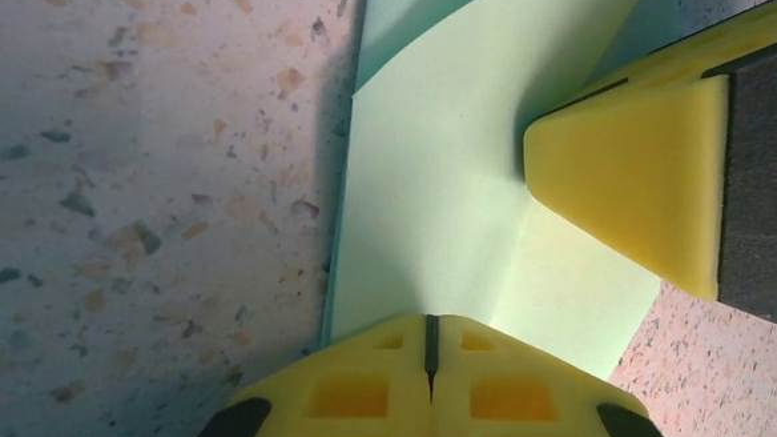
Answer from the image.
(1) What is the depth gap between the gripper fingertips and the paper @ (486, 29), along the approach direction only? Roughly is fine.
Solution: Around 3 cm.
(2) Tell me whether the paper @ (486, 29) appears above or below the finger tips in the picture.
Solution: Above.
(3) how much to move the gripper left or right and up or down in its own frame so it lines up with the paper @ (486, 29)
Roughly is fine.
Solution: Right: 1 cm; up: 5 cm.
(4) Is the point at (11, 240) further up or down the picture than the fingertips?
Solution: Up.
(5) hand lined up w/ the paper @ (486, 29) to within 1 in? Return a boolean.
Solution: False
